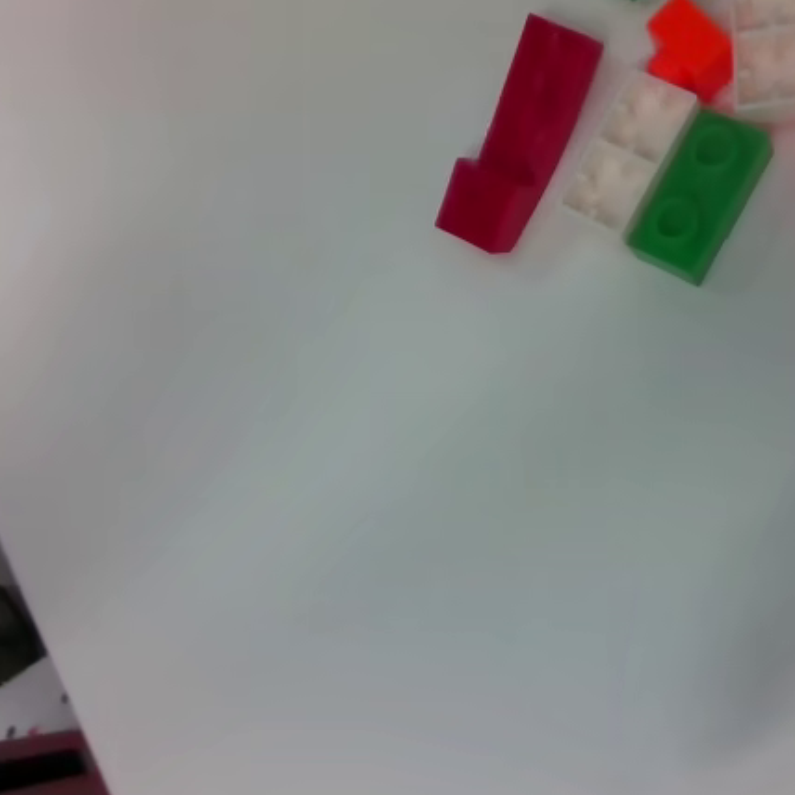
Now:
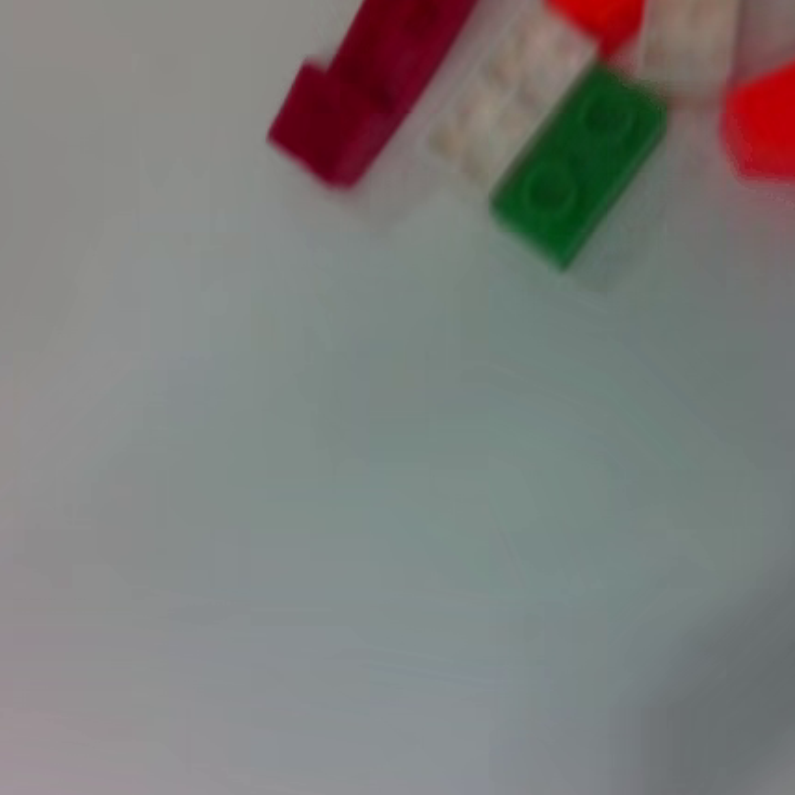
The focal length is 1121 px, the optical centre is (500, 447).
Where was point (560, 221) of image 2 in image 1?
[687, 244]
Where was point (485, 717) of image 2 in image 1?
[691, 684]
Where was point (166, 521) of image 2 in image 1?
[399, 553]
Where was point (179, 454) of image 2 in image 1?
[402, 496]
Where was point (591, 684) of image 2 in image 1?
[781, 643]
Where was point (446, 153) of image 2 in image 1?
[583, 208]
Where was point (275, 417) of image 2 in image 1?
[475, 453]
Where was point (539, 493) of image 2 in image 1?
[707, 482]
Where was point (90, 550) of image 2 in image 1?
[343, 586]
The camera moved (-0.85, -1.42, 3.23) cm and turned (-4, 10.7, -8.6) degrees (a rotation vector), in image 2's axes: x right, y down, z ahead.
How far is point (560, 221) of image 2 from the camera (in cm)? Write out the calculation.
Same point in image 1: (687, 244)
Lens distortion: small
With the camera's turn undone = (687, 244) rotated by (4, -10.7, 8.6) degrees = (512, 181)
Parallax in x = 512 − 560 = -48 px
Pixels from centre = 512 − 500 = 12 px
Depth = (focal length × move right − pixels from centre × move ahead) ÷ parallax = (1121 × (-0.85) − 12 × 3.23) ÷ (-48) = (-952.85 − 38.76) ÷ (-48) = -991.61 ÷ (-48) = 20.7 cm
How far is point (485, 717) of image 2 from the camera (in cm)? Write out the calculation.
Same point in image 1: (691, 684)
Lens distortion: small
With the camera's turn undone = (691, 684) rotated by (4, -10.7, 8.6) degrees = (449, 611)
Parallax in y = 611 − 717 = -106 px
Pixels from centre = 611 − 447 = 164 px
Depth = (focal length × move down − pixels from centre × move ahead) ÷ parallax = (1121 × (-1.42) − 164 × 3.23) ÷ (-106) = (-1591.82 − 529.72) ÷ (-106) = -2121.54 ÷ (-106) = 20.0 cm
